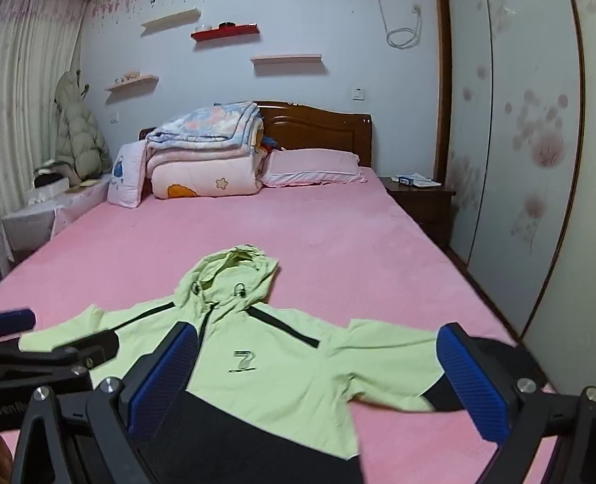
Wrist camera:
front-most of the spot at <280, 206>, the spot at <299, 248> ... the spot at <299, 248>
the spot at <302, 134> observed depth ... 1.89 m
larger camera distance the spot at <358, 444> or the spot at <272, 85> ... the spot at <272, 85>
the spot at <384, 143> observed depth ... 2.00 m
the spot at <534, 255> depth ... 0.99 m
dist the spot at <302, 134> to the spot at <272, 85> ... 0.46 m
